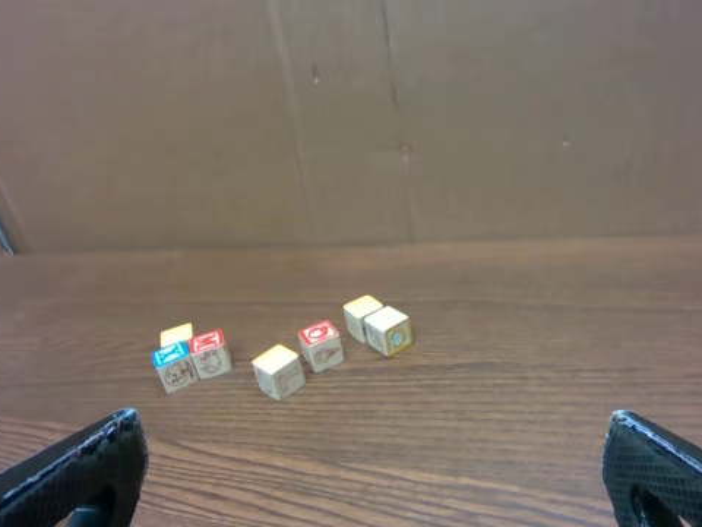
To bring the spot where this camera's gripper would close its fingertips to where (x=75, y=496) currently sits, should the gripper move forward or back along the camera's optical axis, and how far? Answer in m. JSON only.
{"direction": "back", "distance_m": 0.019}

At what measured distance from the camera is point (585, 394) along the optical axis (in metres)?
0.34

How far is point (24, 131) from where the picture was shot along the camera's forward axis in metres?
0.83

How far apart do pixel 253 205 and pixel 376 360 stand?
0.38 m

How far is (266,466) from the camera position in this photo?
1.113ft

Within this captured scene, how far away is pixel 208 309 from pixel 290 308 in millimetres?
108

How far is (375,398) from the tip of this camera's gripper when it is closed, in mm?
296

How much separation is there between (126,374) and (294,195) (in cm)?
32.6

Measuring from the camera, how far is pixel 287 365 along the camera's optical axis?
396 millimetres

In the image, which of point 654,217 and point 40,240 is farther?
point 40,240

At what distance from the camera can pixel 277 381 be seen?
394 mm

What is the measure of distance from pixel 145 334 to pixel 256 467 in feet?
0.90

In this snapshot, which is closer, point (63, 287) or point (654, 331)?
point (654, 331)

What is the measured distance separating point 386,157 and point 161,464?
42.9 cm

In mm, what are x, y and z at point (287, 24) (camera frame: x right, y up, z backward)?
(-77, 294, -584)

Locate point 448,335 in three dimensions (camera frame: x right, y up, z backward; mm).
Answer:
(91, -67, -439)

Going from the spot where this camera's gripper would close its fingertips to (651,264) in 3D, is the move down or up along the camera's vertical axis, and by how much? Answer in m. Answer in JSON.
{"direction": "up", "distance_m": 0.034}

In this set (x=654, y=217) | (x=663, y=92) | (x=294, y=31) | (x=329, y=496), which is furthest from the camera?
(x=294, y=31)

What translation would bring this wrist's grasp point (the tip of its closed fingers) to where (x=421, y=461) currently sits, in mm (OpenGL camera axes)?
(44, -98, -221)

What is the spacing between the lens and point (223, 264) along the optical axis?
0.70 m

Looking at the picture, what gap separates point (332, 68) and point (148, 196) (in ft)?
1.28

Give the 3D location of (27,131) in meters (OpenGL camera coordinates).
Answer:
(-0.553, 0.227, -0.829)

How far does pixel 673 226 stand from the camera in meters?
0.53

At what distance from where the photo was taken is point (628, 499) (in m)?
0.08

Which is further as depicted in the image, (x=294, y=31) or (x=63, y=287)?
(x=63, y=287)

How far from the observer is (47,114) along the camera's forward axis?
794 millimetres

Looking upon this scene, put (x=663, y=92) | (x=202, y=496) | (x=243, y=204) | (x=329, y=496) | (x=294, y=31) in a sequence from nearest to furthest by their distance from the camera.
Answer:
(x=329, y=496) < (x=202, y=496) < (x=663, y=92) < (x=294, y=31) < (x=243, y=204)
